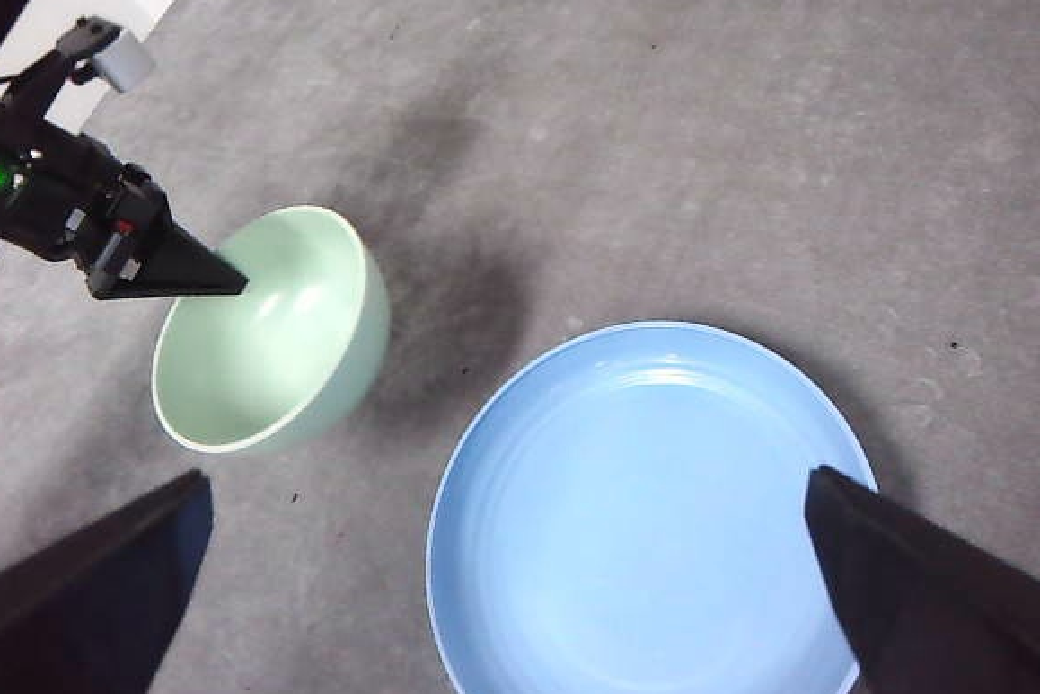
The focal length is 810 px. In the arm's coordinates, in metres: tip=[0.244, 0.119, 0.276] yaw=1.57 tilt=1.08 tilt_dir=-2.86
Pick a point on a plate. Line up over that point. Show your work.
Plate: at (638, 534)
Spot straight below the gripper: below the picture
Error right in the picture ≈ -0.057 m
Error up in the picture ≈ 0.082 m
Picture right, in the arm's axes = (cos(yaw), sin(yaw)) = (cos(1.57), sin(1.57)) = (0.001, 1.000)
Picture up, in the arm's axes = (-sin(yaw), cos(yaw)) = (-1.000, 0.001)
Move = error right * picture right + error up * picture up = -0.057 * (0.001, 1.000) + 0.082 * (-1.000, 0.001) = (-0.082, -0.057) m
Goal = tip + move = (0.244, 0.119) + (-0.082, -0.057) = (0.162, 0.062) m
Distance to move = sqrt((-0.082)^2 + (-0.057)^2) = 0.100 m
Lined up to begin with (within 0.02 m)? 0.100 >= 0.02, so no
